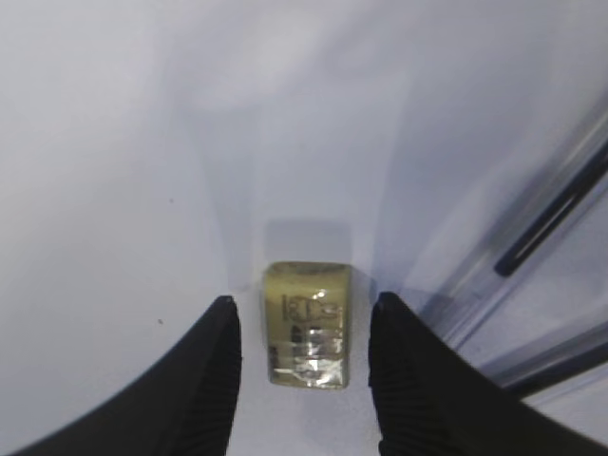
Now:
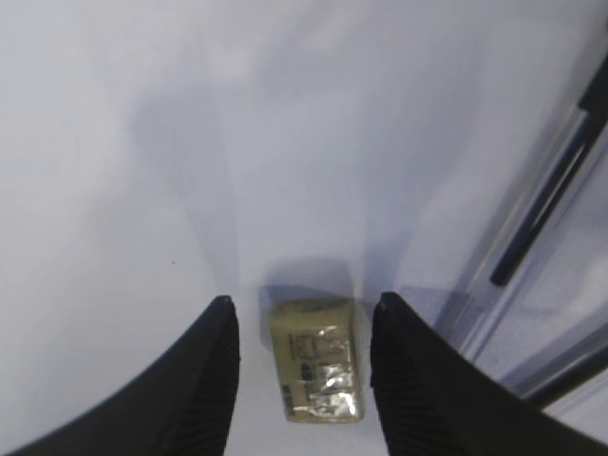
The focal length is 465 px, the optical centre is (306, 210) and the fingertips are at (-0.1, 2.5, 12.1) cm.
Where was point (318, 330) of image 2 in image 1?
[313, 293]
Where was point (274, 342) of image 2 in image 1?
[266, 301]
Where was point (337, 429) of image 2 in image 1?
[321, 395]
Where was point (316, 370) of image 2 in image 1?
[307, 333]
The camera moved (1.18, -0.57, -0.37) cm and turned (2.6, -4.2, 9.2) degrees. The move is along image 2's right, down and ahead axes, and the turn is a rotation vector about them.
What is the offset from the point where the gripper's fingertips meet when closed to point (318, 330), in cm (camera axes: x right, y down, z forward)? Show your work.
In image 1: (313, 293)
Lens distortion: small
With the camera's turn undone = (313, 293) rotated by (-2.6, 4.2, -9.2) degrees = (362, 310)
Parallax in x = 362 - 318 = 44 px
Pixels from centre = 362 - 306 = 56 px
Depth = (focal length × move right - pixels from centre × move ahead) / parallax = (465 × 1.18 - 56 × (-0.37)) / 44 = (548.7 - (-20.72)) / 44 = 569.42 / 44 = 12.9 cm
Right of the camera = (x - centre x) × depth / focal length = (318 - 306) × 12.9 / 465 = 0.3 cm
Down from the camera = (y - centre y) × depth / focal length = (330 - 210) × 12.9 / 465 = 3.3 cm
From the fingertips = (right, down, depth) - fingertips = (0.3, 3.3, 12.9) - (-0.1, 2.5, 12.1) = (0.4, 0.8, 0.8) cm
Between the fingers? maybe
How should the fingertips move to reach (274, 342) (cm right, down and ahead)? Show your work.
In image 1: (266, 301)
Lens distortion: small
With the camera's turn undone = (266, 301) rotated by (-2.6, 4.2, -9.2) degrees = (317, 325)
Parallax in x = 317 - 274 = 43 px
Pixels from centre = 317 - 306 = 11 px
Depth = (focal length × move right - pixels from centre × move ahead) / parallax = (465 × 1.18 - 11 × (-0.37)) / 43 = (548.7 - (-4.07)) / 43 = 552.77 / 43 = 12.9 cm
Right of the camera = (x - centre x) × depth / focal length = (274 - 306) × 12.9 / 465 = -0.9 cm
Down from the camera = (y - centre y) × depth / focal length = (342 - 210) × 12.9 / 465 = 3.7 cm
From the fingertips = (right, down, depth) - fingertips = (-0.9, 3.7, 12.9) - (-0.1, 2.5, 12.1) = (-0.8, 1.2, 0.8) cm
Between the fingers? maybe
